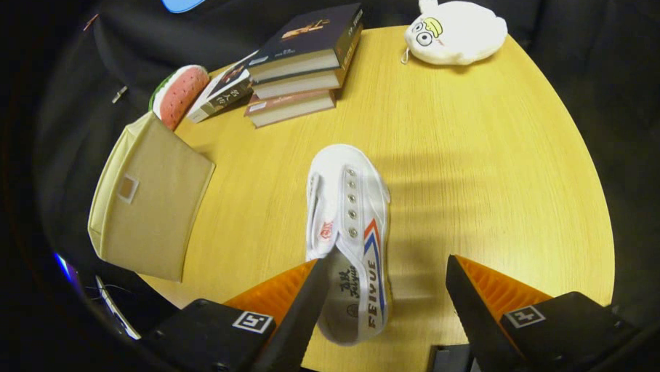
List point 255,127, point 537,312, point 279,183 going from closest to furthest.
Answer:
1. point 537,312
2. point 279,183
3. point 255,127

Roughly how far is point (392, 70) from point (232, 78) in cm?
35.1

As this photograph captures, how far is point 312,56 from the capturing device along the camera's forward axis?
0.294 meters

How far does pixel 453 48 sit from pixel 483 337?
16.69 inches

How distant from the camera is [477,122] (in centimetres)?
26.8

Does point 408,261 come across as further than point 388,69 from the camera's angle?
No

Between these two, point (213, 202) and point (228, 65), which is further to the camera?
point (228, 65)

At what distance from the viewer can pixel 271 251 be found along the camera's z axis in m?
0.299

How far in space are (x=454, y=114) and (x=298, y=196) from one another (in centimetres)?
25.5

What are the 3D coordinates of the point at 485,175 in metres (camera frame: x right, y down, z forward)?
(0.178, -0.012, 0.234)

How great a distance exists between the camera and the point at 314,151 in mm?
351

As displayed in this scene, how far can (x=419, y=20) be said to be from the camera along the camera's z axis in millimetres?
313

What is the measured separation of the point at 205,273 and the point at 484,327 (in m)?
0.388

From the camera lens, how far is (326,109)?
1.281 feet

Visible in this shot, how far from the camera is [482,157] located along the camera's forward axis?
24.4 centimetres

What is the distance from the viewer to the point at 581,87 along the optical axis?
0.357 meters

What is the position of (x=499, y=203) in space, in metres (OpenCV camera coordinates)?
(0.182, 0.026, 0.212)

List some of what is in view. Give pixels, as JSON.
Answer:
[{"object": "shoe", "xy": [350, 234]}]
